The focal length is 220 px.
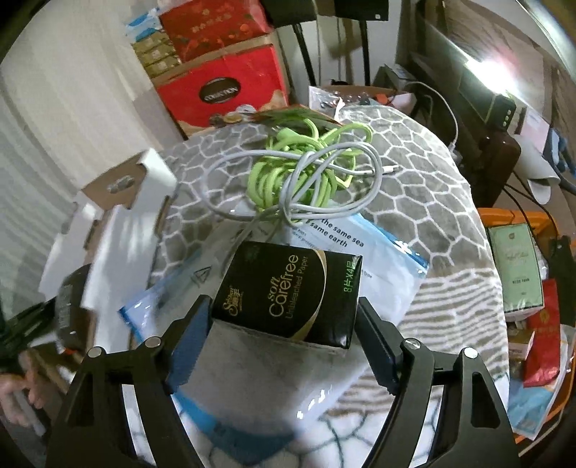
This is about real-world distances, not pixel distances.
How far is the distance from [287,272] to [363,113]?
9.96 inches

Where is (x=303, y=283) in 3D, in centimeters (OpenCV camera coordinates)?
(1.0, 2.2, 10.8)

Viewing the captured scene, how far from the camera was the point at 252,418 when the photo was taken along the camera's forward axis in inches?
4.01

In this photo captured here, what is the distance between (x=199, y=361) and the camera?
127mm

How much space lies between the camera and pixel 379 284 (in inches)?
5.49

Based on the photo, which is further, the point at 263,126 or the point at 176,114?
the point at 176,114

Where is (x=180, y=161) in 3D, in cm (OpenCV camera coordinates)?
(-14.4, -10.9, 27.5)

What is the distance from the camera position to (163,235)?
0.212 m

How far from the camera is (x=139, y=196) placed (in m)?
0.176

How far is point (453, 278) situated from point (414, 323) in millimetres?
49

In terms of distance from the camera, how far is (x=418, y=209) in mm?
165

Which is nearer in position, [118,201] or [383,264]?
[383,264]

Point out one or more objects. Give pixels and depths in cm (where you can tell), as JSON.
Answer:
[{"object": "box", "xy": [108, 201], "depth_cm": 25.8}, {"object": "clear plastic bag", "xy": [345, 244]}, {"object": "black tissue pack", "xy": [291, 291], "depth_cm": 10.6}]

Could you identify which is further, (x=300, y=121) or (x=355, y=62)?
(x=355, y=62)

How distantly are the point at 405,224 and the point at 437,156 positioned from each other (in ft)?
0.382

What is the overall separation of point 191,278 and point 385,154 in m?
0.224

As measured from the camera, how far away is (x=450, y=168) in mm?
184

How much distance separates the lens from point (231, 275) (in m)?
0.118
